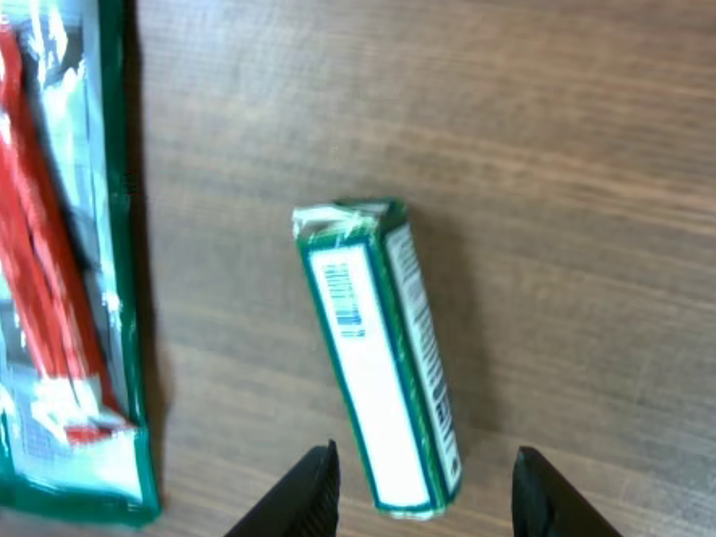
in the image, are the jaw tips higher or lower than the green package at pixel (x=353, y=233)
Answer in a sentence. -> In the image, the jaw tips appear lower than the green package at pixel (x=353, y=233).
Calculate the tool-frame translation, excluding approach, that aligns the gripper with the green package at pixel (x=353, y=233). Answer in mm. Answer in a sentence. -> The in-plane displacement from the gripper axis to the green package at pixel (x=353, y=233) amounts to 19 millimetres left and 24 millimetres up.
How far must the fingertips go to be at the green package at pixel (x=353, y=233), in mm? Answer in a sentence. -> The gap from the gripper tips to the green package at pixel (x=353, y=233) is around 66 millimetres.
